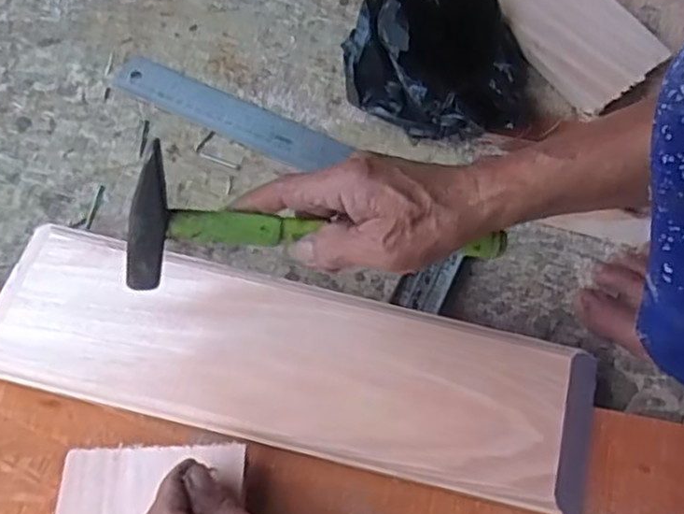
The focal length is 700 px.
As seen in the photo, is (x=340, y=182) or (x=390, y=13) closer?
(x=340, y=182)

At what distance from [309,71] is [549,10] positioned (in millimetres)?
235

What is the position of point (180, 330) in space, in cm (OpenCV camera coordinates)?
(-10.8, 4.7, 51.2)

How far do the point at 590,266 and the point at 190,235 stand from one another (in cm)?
33.0

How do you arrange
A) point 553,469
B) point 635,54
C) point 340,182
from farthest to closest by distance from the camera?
point 635,54 → point 553,469 → point 340,182

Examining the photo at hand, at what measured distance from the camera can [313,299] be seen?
517mm

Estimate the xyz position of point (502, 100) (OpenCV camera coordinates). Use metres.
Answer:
(0.133, -0.129, 0.552)

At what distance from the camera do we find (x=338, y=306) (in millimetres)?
514

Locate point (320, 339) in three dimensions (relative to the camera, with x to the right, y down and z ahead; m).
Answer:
(-0.012, 0.055, 0.506)

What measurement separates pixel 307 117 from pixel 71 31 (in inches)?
9.42

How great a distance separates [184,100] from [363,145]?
16.5 cm

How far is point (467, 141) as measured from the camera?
0.61 metres

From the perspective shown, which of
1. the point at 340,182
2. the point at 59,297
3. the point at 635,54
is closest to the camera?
the point at 340,182

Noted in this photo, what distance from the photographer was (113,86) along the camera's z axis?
0.65 metres

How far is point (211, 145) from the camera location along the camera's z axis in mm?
621

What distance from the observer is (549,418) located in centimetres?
47.9

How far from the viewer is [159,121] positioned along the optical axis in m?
0.64

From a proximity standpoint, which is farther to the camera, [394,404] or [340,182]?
[394,404]

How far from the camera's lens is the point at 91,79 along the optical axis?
0.65 m

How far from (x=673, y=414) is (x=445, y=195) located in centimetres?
28.2

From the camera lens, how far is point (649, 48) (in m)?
0.61

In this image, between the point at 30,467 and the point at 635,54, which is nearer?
the point at 30,467

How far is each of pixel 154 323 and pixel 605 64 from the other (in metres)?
0.44
